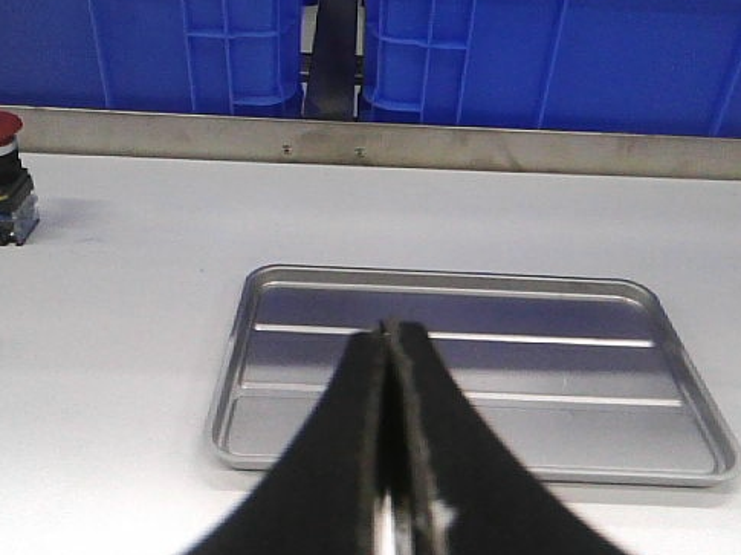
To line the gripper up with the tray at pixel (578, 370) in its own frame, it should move 100 mm to the right and 158 mm down.
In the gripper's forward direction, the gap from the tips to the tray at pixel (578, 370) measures 232 mm.
